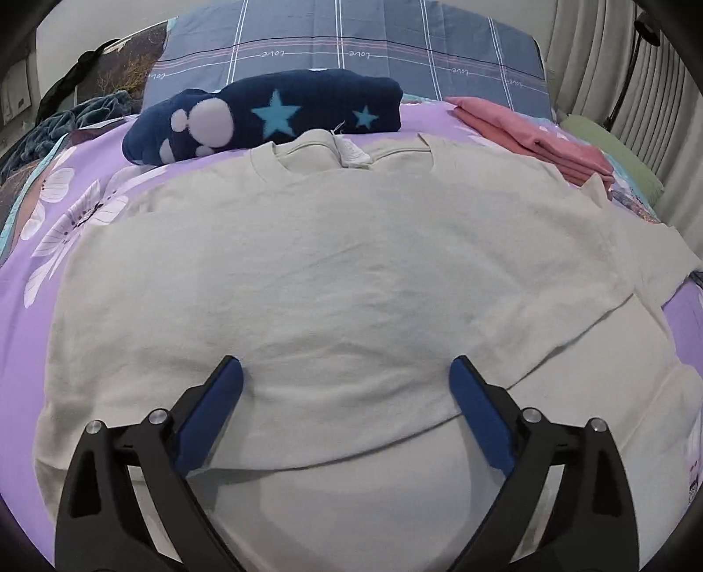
**Question:** In this picture, how far from the camera is the cream T-shirt seen at column 333, row 263? Measure in cm.
**Answer:** 13.0 centimeters

**Question:** Please report the distance between the lens and point column 229, row 73. Measure in cm.
**Answer:** 51.5 centimeters

**Question:** What distance is there between the cream T-shirt seen at column 333, row 263 and the folded pink garment seen at column 540, row 141? Measure in cm.
**Answer:** 27.7 centimeters

**Question:** between point column 407, row 503 and the folded pink garment seen at column 540, row 141 which is further from camera
**Answer:** the folded pink garment seen at column 540, row 141

**Question:** What distance separates point column 220, row 394 from the camera? Measure in cm.
**Answer:** 8.1 centimeters

**Question:** I need to know which is nearer the camera, point column 398, row 485 or point column 396, row 124.
**Answer:** point column 398, row 485

**Question:** depth of point column 383, row 437
Measure in cm.
**Answer:** 8.7 centimeters

**Question:** Give an estimate of the distance between point column 229, row 73 and point column 396, row 124. Measure in cm.
**Answer:** 60.8 centimeters

